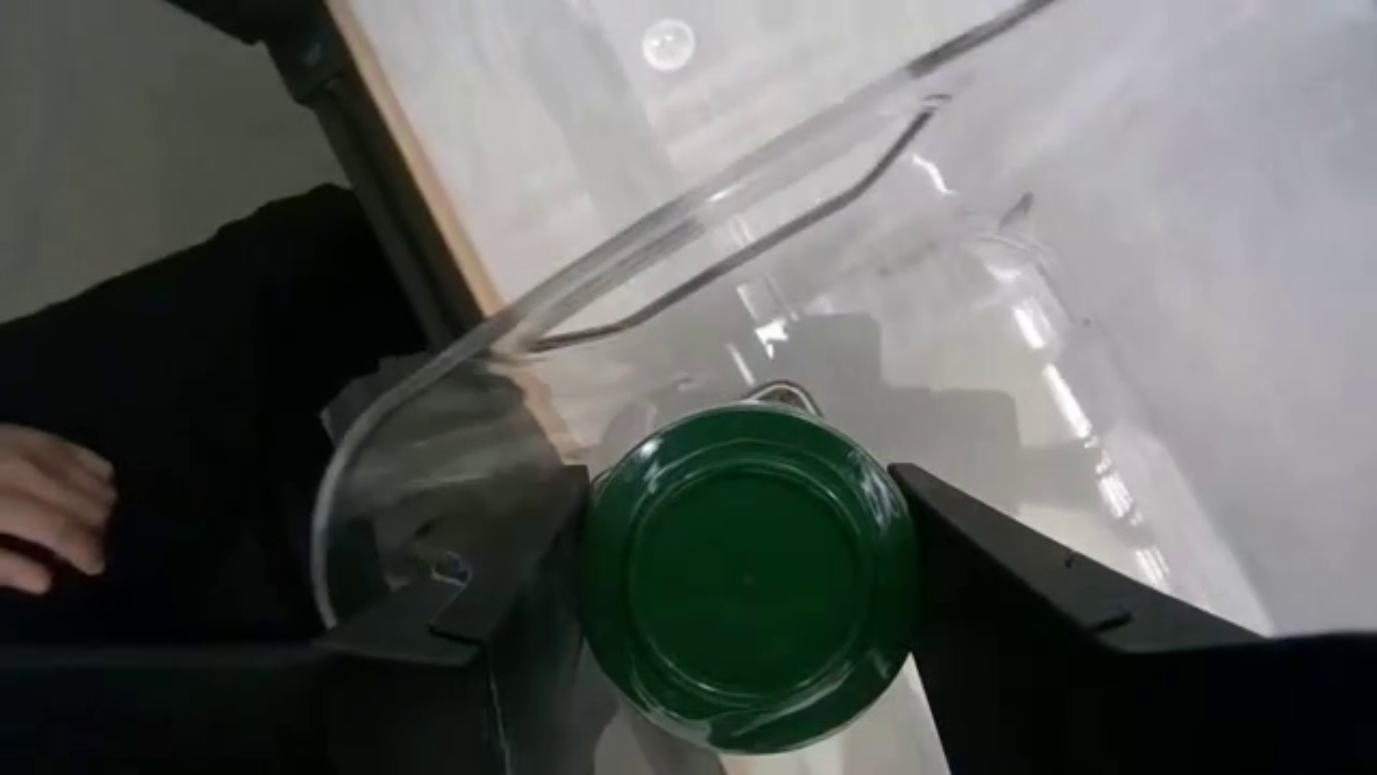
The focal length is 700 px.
<question>Ignore everything else; how wide is the green-lidded spice jar?</question>
<answer>Around 0.044 m across.</answer>
<question>Camera-to-green-lidded spice jar range?</question>
<answer>I'd say 0.087 m.</answer>
